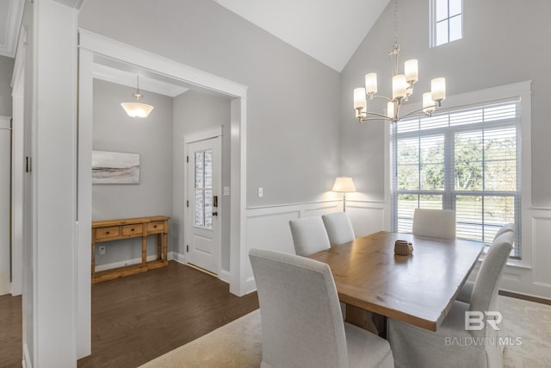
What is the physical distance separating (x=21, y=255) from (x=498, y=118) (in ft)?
19.5

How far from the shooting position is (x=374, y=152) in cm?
445

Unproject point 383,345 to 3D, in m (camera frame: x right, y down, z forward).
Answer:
(0.57, 0.85, 1.49)

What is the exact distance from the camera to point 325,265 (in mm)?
1134

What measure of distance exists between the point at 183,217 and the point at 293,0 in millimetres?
3502

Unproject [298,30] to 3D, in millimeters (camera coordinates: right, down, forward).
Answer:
(304, -2043, 3740)

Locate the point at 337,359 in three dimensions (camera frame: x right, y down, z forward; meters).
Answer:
(0.27, 0.76, 1.21)

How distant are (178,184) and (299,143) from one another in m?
2.21

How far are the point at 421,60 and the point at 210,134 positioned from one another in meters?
3.17

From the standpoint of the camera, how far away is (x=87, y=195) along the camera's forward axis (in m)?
2.10

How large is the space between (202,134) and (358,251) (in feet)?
9.39

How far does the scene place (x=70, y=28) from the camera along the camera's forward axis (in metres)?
1.70

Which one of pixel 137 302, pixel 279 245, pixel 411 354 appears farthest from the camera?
pixel 279 245

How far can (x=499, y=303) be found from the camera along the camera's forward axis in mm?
2996

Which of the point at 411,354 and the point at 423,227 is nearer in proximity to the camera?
the point at 411,354

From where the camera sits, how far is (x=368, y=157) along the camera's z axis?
14.8 feet

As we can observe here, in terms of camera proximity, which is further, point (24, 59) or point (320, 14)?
point (320, 14)

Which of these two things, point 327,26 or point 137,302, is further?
point 327,26

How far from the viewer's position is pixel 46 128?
163cm

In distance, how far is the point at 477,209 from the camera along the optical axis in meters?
3.67

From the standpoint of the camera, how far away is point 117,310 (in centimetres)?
286

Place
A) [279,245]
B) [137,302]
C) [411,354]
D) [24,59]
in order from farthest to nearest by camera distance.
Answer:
1. [279,245]
2. [137,302]
3. [24,59]
4. [411,354]

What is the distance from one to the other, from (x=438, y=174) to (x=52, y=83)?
4.30 metres
